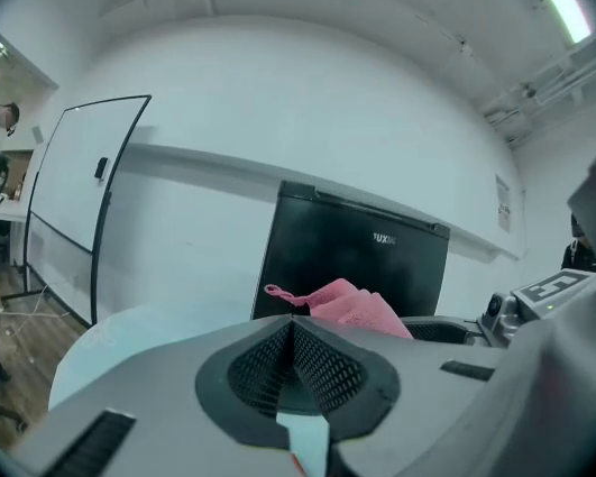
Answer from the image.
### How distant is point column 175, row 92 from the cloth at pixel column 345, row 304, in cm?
Roughly 137.2 cm in a straight line.

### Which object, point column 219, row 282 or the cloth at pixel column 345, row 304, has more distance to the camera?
Point column 219, row 282 is more distant.

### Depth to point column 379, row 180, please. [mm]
Maybe 856 mm.

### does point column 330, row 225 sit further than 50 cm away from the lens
no

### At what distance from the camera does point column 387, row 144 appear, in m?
Estimated at 0.871 m.

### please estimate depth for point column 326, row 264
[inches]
It's about 10.9 in away.

